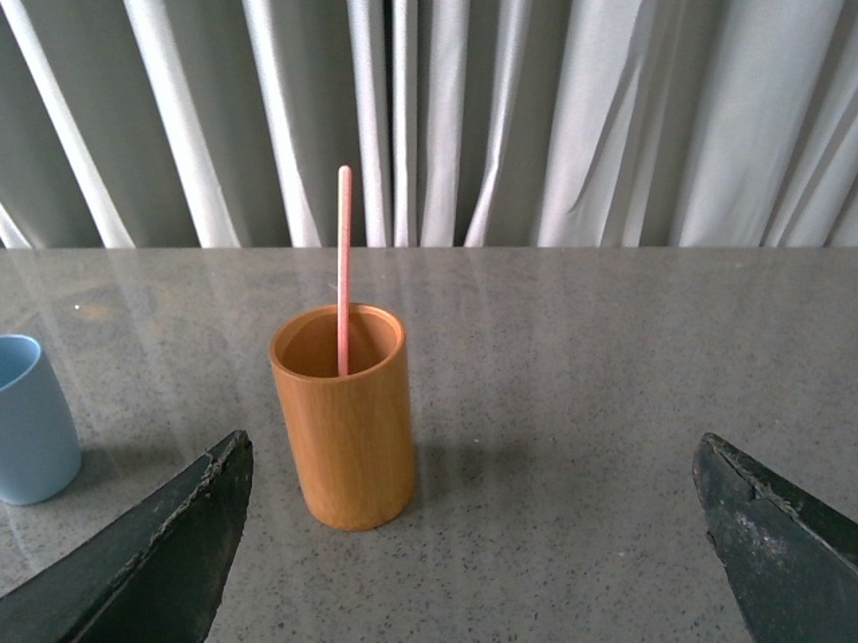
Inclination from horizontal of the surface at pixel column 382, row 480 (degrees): 90
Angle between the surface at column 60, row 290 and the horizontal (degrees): 0
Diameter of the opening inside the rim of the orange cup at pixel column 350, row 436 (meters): 0.077
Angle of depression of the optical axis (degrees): 33
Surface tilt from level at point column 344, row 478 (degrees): 90
